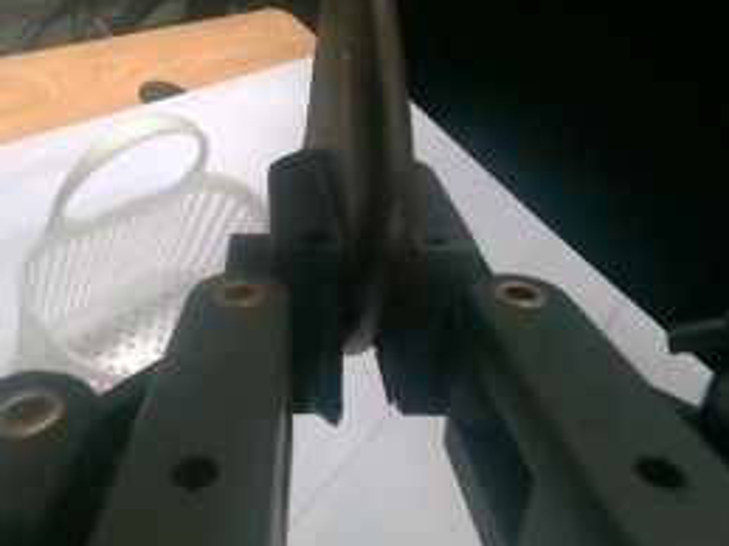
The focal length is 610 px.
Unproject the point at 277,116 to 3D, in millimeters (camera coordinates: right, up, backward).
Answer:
(-78, 139, -537)

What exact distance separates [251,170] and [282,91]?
122 mm

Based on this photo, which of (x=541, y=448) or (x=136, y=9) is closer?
(x=541, y=448)

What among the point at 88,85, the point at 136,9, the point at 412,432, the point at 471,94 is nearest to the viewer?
the point at 412,432

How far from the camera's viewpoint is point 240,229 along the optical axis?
1.119 feet

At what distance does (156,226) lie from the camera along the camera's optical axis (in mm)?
318

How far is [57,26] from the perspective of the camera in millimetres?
1511

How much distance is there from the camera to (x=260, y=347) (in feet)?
0.23

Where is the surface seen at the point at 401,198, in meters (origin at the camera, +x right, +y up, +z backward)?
(0.005, 0.010, -0.085)

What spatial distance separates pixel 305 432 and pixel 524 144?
564 mm

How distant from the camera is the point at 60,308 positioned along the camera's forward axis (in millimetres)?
312

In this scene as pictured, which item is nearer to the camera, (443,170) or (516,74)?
(443,170)

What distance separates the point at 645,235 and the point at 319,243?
30.75 inches

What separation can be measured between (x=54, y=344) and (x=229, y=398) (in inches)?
7.93

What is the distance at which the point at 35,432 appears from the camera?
57mm

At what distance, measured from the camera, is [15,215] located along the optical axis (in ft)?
1.16

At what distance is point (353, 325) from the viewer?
0.09 meters

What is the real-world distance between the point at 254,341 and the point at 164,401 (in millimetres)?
13

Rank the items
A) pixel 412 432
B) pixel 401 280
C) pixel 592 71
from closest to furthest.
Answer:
pixel 401 280
pixel 412 432
pixel 592 71

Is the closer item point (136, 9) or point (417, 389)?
point (417, 389)

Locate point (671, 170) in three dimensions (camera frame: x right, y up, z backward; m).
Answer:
(0.352, 0.119, -0.739)

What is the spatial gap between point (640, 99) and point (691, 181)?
11.1 centimetres

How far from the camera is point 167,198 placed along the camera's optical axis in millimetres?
306
